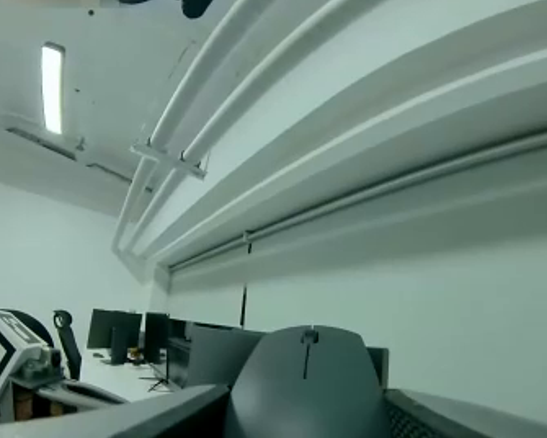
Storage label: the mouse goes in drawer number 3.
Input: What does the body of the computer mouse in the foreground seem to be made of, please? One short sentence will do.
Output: It seems to be made of plastic.
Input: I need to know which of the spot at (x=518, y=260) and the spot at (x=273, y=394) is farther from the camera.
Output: spot at (x=518, y=260)
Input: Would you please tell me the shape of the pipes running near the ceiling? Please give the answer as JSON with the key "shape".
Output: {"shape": "long cylinders"}
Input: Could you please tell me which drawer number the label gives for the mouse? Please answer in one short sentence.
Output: The label says drawer number 3.
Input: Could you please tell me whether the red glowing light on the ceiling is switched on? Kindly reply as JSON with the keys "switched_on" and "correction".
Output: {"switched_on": true, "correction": "The ceiling light is glowing white, not red."}
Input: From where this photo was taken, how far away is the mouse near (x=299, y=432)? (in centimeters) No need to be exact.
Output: 6
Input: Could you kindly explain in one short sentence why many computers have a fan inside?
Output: The fan moves air to keep the computer's parts from overheating.
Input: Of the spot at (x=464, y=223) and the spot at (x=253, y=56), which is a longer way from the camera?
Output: spot at (x=253, y=56)
